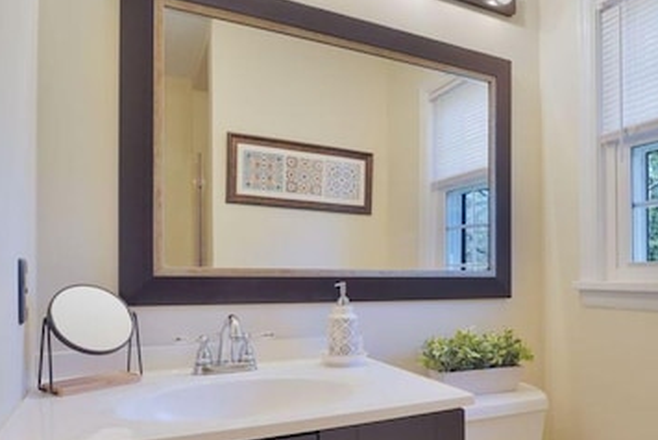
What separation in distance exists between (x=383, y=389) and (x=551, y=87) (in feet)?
4.49

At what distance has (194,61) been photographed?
1494 mm

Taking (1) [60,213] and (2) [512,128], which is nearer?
(1) [60,213]

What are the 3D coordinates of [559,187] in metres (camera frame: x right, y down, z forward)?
(0.86, -0.12, 1.81)

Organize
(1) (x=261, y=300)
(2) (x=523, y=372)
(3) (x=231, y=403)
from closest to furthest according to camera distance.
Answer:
1. (3) (x=231, y=403)
2. (1) (x=261, y=300)
3. (2) (x=523, y=372)

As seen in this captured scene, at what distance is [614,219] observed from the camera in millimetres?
1615

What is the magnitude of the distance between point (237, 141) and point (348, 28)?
1.69ft

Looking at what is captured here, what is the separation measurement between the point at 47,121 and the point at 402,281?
3.41ft

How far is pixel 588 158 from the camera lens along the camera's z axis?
168cm

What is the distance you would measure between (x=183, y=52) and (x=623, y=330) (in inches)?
60.8

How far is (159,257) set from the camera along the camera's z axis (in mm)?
1408

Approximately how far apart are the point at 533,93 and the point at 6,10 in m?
1.65

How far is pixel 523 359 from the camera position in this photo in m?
1.63

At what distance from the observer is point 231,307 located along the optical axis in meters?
1.46

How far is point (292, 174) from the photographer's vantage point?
1.57 metres

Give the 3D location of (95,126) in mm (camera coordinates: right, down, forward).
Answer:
(-563, -226, 1401)

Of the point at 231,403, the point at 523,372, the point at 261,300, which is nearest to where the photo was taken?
the point at 231,403

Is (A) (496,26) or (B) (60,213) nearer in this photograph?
(B) (60,213)

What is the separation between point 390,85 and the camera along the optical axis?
5.65ft

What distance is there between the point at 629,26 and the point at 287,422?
5.28ft

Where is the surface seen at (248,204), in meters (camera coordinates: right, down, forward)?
(-0.21, -0.04, 1.52)

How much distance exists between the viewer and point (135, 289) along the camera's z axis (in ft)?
4.52
